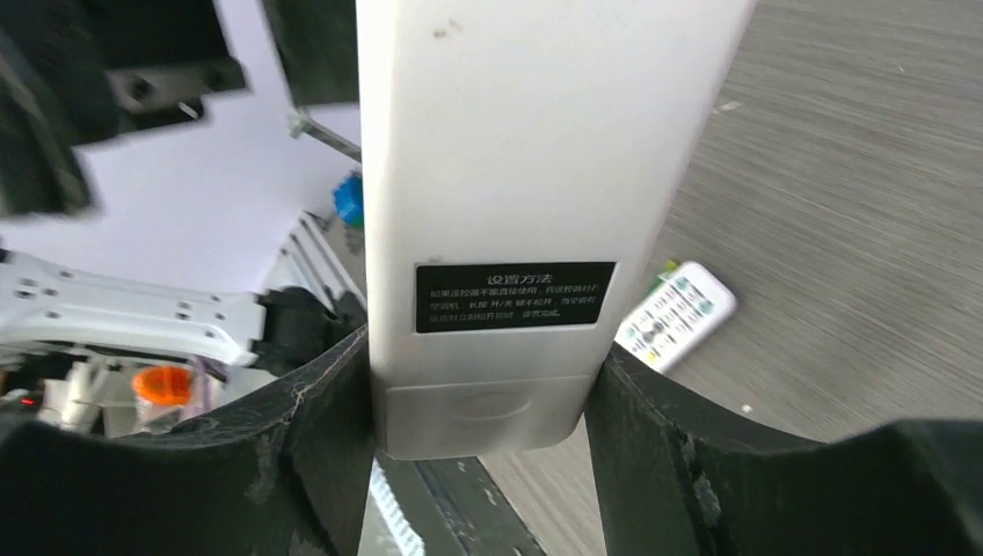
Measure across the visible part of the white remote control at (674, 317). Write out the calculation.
Real span ≈ 5.0 cm
Edge pixels: (650, 293), (698, 342)
Span in the image = sqrt((698 - 650)^2 + (342 - 293)^2) = 69 px
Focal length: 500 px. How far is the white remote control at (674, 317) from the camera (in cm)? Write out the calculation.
Depth = focal length * real span / span in the image = 500 * 5.0 / 69 = 36.2 cm
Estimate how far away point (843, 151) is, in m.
0.35
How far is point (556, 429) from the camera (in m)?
0.12
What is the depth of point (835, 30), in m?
0.37
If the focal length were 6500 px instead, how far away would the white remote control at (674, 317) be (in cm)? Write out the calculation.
Depth = focal length * real span / span in the image = 6500 * 5.0 / 69 = 471.0 cm
